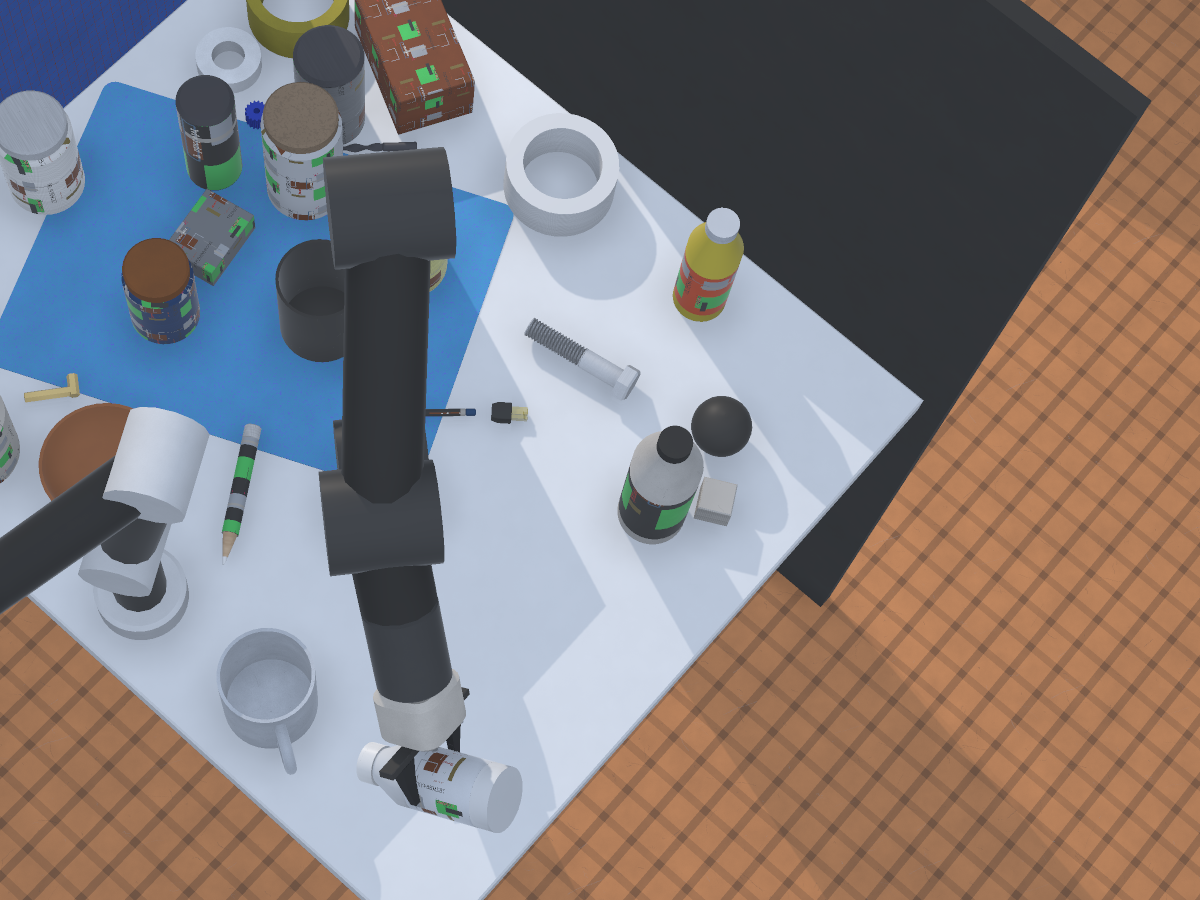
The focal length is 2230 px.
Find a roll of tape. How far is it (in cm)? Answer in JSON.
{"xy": [572, 142], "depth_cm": 216.3}
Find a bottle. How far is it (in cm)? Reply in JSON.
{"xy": [451, 785], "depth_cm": 157.6}
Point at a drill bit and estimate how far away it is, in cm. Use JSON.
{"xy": [382, 146], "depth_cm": 216.2}
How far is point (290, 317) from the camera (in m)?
2.010
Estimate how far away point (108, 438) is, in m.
2.033
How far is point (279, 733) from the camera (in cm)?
187.4
